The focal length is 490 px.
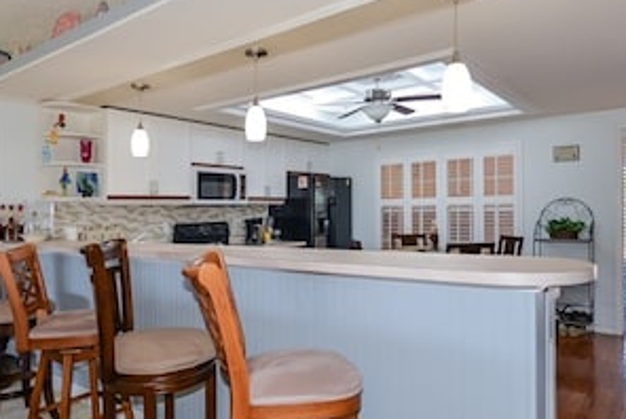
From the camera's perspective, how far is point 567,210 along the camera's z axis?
5182 millimetres

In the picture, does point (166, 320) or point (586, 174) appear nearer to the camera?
point (166, 320)

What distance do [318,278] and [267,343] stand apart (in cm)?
42

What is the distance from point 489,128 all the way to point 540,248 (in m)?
1.49

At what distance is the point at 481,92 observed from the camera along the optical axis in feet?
15.1

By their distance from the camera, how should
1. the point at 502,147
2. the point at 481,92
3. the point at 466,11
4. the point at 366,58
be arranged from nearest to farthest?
the point at 466,11
the point at 366,58
the point at 481,92
the point at 502,147

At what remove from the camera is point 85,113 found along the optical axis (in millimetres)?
4339

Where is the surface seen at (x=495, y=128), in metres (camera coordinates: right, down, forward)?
(2.11, -0.90, 5.65)

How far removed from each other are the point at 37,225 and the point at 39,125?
79cm

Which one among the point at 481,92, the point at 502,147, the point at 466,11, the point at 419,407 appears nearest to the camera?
the point at 419,407

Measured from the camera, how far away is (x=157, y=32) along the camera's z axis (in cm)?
260

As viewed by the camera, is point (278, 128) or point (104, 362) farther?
point (278, 128)

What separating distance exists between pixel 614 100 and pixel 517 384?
157 inches

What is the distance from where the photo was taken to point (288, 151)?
20.7 feet

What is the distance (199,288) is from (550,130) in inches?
198

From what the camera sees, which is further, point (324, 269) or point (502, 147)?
point (502, 147)

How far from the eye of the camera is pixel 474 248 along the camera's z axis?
4362mm

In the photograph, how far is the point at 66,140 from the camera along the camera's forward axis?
13.8 feet

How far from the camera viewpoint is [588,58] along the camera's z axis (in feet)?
10.7

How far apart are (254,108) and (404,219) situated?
4071 millimetres

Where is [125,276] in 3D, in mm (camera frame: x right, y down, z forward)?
(-826, 309, 2199)

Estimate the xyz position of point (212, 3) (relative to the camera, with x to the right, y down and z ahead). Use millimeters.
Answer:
(-432, -887, 2265)

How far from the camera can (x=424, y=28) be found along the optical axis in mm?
2733
